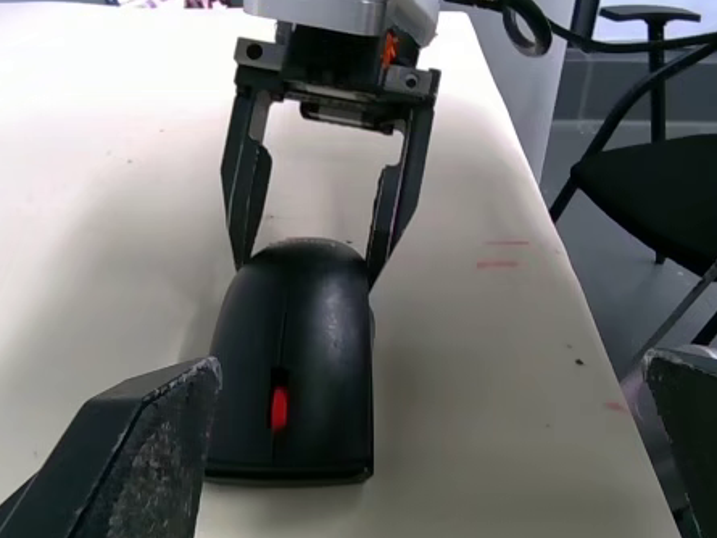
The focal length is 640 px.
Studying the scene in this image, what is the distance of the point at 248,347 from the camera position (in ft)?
0.69

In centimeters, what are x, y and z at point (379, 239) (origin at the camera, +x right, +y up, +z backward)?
(0.8, 1.1, -24.4)

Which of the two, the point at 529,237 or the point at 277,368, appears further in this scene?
the point at 529,237

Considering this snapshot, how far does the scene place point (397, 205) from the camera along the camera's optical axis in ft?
0.80

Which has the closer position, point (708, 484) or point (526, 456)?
point (708, 484)

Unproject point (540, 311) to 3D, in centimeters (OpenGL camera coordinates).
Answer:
(7.9, -1.9, -27.0)

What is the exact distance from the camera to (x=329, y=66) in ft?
0.76

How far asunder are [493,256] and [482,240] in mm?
15

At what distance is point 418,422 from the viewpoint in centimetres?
21.9

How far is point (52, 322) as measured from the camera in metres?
0.27

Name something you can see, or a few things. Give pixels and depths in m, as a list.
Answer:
- red scroll wheel [279,405]: 0.191 m

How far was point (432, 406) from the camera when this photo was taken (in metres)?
0.23

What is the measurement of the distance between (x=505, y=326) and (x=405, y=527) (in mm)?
107

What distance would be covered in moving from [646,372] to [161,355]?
0.20m

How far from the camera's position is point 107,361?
0.25 metres

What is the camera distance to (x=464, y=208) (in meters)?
0.34

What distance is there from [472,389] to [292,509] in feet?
0.27
